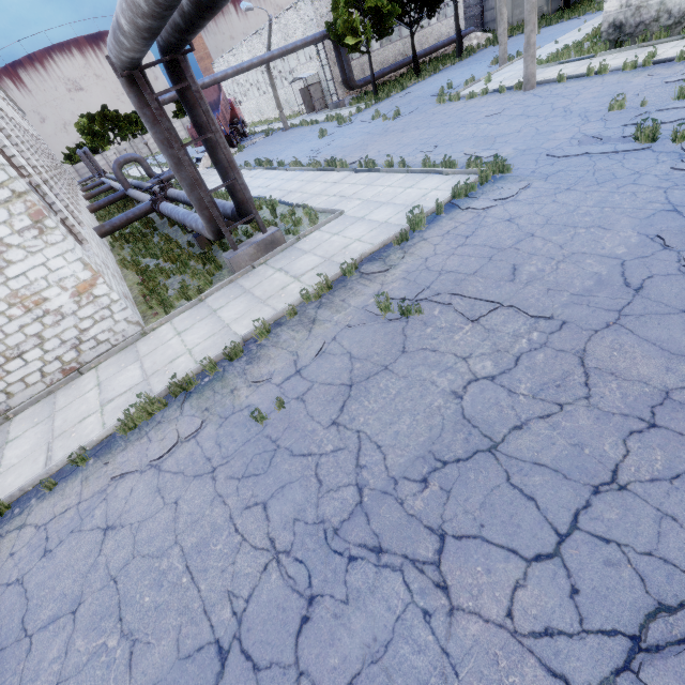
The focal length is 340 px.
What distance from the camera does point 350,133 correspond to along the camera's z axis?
67.3ft

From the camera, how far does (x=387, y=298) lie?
617 centimetres

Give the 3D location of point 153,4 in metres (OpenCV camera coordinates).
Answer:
(-2.34, -4.18, 4.24)

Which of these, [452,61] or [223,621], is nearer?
[223,621]

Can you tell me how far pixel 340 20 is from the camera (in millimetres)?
25516

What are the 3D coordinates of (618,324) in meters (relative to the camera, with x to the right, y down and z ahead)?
(3.65, -0.23, 4.54)

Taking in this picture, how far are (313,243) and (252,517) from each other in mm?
7568

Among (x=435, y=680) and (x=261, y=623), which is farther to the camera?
(x=261, y=623)

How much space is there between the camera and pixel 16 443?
703 cm

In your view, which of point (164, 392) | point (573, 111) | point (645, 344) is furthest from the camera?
point (573, 111)

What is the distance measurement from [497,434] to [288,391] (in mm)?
3152

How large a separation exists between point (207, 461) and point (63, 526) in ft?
7.48

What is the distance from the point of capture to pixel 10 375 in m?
7.95

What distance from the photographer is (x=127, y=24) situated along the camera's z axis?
5074 millimetres

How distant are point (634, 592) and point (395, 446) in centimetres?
236

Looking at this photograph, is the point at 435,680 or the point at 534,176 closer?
the point at 435,680

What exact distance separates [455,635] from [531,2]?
63.7ft

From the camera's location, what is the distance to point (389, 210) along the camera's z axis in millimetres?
9891

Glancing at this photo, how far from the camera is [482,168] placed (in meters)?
9.61

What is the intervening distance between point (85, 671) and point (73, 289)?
7431 mm

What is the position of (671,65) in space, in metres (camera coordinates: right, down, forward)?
(10.91, -9.17, 11.35)

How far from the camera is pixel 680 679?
227cm

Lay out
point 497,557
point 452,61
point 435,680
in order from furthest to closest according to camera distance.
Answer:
point 452,61 → point 497,557 → point 435,680
